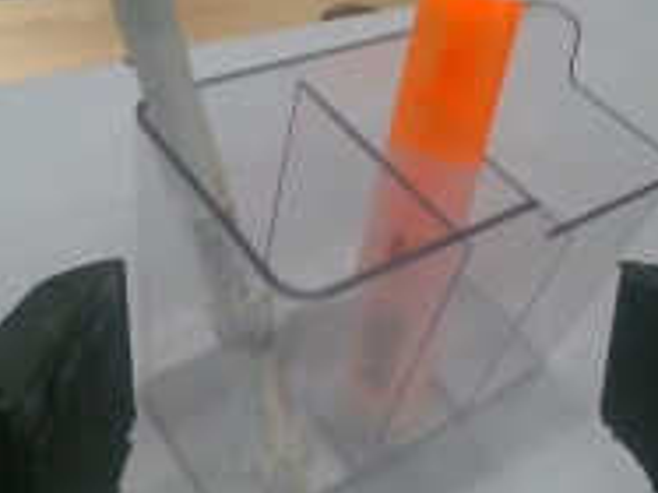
Relative to the camera, the silver pen at pixel 184,146 sits at a depth of one hundred fifty-two millimetres.
The spot at 255,382 lies at roughly one hundred seventy-two millimetres from the camera.
The distance between the lens and the spot at 392,290 is one hundred forty-two millimetres.
The range from the camera to the orange highlighter at pixel 438,128 is one hundred eighty-nine millimetres.
